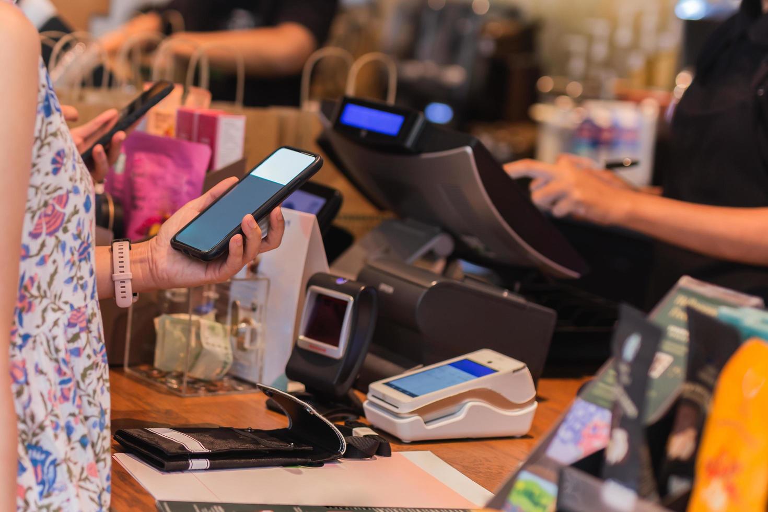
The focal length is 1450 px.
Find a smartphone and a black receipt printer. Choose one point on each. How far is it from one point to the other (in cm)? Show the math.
Smartphone: pixel (246, 202), depth ~ 122.6 cm
Black receipt printer: pixel (448, 321), depth ~ 137.6 cm
Offset across the image ~ 20.7 cm
Depth offset = 137.6 - 122.6 = 15.0 cm
Straight-line distance = sqrt(offset across the image**2 + depth offset**2) = sqrt(20.7**2 + 15.0**2) = 25.6 cm
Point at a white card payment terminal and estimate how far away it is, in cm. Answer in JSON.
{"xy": [455, 400], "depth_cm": 128.6}
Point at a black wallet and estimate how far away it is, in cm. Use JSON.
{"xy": [253, 442], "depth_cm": 118.8}
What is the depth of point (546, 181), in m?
1.49
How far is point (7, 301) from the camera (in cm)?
96.7
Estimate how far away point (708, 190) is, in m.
1.55
